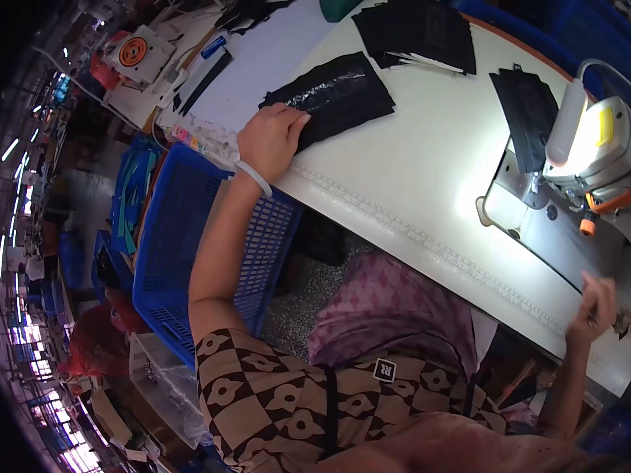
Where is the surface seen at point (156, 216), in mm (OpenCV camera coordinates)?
(-577, -71, 734)

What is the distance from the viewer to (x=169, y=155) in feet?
2.211

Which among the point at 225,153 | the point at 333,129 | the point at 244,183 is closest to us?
the point at 244,183

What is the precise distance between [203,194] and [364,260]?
28.63 inches

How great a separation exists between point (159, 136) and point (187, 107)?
0.980 feet

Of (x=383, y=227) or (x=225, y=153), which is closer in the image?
(x=383, y=227)

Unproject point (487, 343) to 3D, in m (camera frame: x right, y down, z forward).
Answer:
(0.394, 0.256, 0.423)

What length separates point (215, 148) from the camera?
45.9 centimetres

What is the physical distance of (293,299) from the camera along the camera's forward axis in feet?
3.849

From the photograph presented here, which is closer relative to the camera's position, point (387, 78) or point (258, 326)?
point (387, 78)

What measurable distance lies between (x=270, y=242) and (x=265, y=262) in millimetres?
67

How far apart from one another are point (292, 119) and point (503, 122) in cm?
32.6

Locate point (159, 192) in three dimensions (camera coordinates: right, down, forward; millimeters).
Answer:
(-549, -152, 709)

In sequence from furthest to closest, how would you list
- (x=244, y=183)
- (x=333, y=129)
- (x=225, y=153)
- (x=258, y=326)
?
1. (x=258, y=326)
2. (x=225, y=153)
3. (x=333, y=129)
4. (x=244, y=183)

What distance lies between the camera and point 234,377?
0.650 feet

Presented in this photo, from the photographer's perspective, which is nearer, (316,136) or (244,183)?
(244,183)

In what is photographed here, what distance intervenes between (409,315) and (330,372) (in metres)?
0.266

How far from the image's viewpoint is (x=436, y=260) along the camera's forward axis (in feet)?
0.965

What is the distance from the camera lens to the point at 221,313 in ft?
1.087

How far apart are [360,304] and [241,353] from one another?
31.4 centimetres

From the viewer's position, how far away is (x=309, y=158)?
35.6 cm

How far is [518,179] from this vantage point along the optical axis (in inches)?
10.06

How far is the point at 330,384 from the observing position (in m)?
0.226
